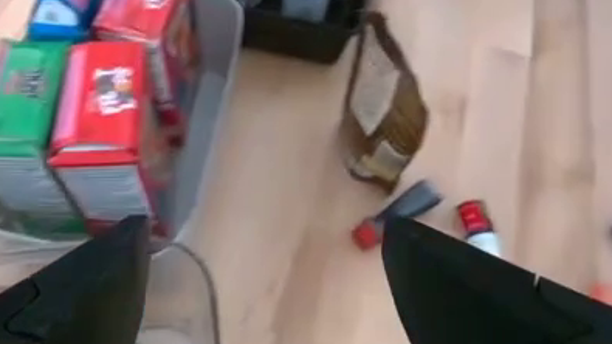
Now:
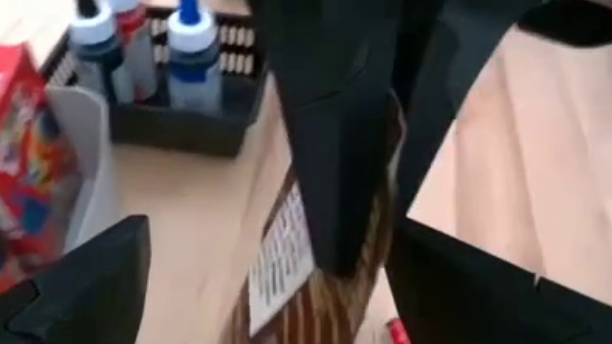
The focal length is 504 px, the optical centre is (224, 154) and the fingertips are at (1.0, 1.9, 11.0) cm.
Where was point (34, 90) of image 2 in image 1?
out of view
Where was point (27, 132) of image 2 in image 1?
[182, 24]
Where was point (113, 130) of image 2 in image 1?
[245, 30]
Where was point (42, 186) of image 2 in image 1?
[184, 71]
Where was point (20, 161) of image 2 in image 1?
[177, 47]
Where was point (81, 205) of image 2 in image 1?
[204, 93]
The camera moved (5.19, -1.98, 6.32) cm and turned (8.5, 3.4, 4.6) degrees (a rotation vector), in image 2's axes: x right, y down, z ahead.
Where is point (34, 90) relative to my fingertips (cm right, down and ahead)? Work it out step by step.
In image 1: out of view, so can't triangulate
Estimated depth ~ 26.3 cm
Right of the camera = (x - centre x) * depth / focal length = (34 - 224) * 26.3 / 504 = -9.9 cm
Down from the camera = (y - centre y) * depth / focal length = (90 - 154) * 26.3 / 504 = -3.3 cm
Offset = (right, down, depth) - fingertips = (-9.9, -3.3, 26.3) - (1.0, 1.9, 11.0) = (-10.9, -5.2, 15.3) cm
Between the fingers? no
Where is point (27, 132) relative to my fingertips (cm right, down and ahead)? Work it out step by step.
In image 1: (182, 24)
Lens distortion: small
With the camera's turn undone = (182, 24) rotated by (-8.5, -3.4, -4.6) degrees = (146, 106)
Shift in x = 146 - 27 = 119 px
Pixels from centre = 146 - 224 = -78 px
Depth = (focal length * move right - pixels from centre * move ahead) / shift = (504 * 5.19 - (-78) * 6.32) / 119 = (2615.76 - (-492.96)) / 119 = 3108.72 / 119 = 26.1 cm
Right of the camera = (x - centre x) * depth / focal length = (27 - 224) * 26.1 / 504 = -10.2 cm
Down from the camera = (y - centre y) * depth / focal length = (132 - 154) * 26.1 / 504 = -1.1 cm
Offset = (right, down, depth) - fingertips = (-10.2, -1.1, 26.1) - (1.0, 1.9, 11.0) = (-11.2, -3.0, 15.1) cm
Between the fingers? no
